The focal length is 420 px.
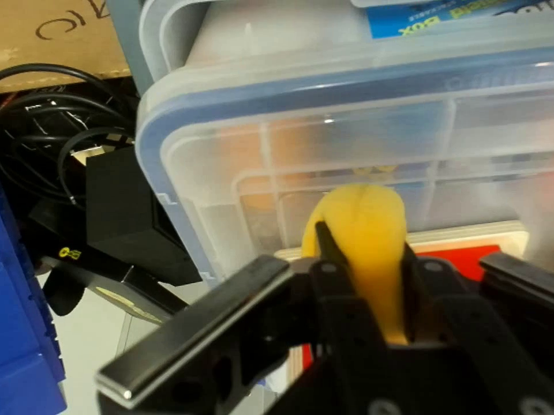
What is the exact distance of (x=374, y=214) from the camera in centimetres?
14.8

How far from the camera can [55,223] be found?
16.74 inches

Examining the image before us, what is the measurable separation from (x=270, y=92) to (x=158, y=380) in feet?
0.43

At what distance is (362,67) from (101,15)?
12.66 inches

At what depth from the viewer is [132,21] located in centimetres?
23.1

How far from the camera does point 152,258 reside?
0.39 m

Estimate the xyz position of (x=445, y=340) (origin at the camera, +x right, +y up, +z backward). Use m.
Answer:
(0.038, -0.030, -0.095)

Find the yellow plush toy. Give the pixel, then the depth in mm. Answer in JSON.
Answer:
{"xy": [363, 215], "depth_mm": 147}

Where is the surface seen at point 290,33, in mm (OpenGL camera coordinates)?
(7, 94, -228)

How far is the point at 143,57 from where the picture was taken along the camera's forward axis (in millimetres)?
246

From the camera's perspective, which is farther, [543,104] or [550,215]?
[550,215]

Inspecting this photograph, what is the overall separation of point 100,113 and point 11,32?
0.521ft

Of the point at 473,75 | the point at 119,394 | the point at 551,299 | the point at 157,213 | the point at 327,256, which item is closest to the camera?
the point at 119,394

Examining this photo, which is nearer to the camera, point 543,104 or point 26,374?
point 543,104

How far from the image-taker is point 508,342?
0.09 meters

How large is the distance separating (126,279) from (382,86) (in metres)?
0.31

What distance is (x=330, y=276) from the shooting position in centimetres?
12.3

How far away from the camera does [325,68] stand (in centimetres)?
18.2
